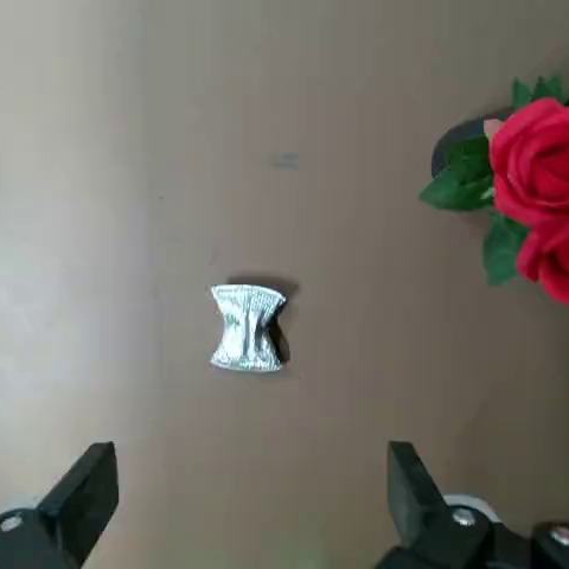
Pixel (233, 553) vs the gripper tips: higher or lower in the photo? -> lower
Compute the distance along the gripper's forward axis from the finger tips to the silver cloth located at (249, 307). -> 426 mm
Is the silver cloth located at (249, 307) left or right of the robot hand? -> left
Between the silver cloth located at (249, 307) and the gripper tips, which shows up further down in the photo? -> the gripper tips
